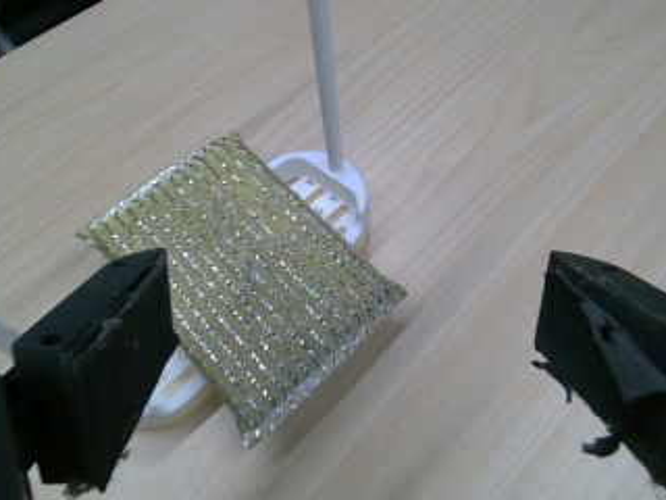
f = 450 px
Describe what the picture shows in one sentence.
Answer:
A shiny gold and silver striped scouring pad rests on a white slotted plastic holder on a wooden surface, with black gripper fingers on either side of the view.
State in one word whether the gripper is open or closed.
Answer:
Open
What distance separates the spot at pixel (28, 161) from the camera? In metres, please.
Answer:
0.297
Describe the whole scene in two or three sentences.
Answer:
A light wood-grain surface fills most of the view. On it is a white plastic holder with a slotted base and a thin upright post, and a glittery gold and silver pad lies across the base. Two black, somewhat worn gripper fingers reach in from the left and right edges.
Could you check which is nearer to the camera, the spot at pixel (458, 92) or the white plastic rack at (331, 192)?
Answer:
white plastic rack at (331, 192)
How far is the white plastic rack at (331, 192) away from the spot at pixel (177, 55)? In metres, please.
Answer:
0.194
